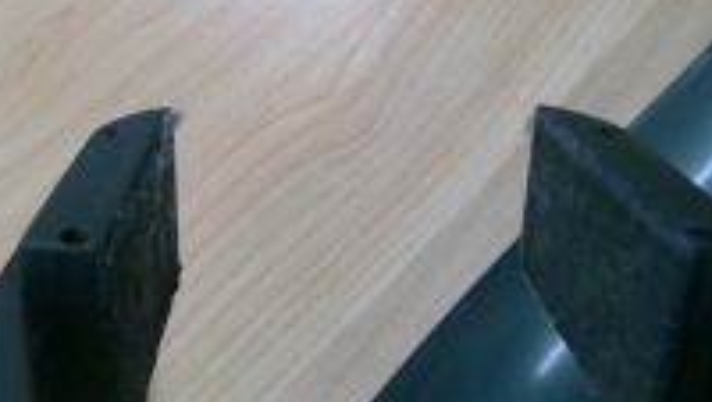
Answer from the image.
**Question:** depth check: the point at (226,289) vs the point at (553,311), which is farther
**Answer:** point at (226,289)

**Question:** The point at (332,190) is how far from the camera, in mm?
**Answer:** 272

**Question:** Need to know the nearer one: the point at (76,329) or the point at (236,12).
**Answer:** point at (76,329)

